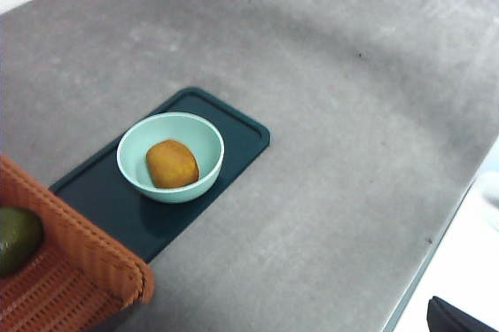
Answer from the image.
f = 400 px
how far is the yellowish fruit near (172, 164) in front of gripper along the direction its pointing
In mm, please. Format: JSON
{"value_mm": 357}

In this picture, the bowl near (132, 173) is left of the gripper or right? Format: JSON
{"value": "left"}

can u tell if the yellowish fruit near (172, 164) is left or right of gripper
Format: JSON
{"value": "left"}

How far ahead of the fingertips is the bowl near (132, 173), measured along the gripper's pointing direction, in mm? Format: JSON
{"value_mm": 365}

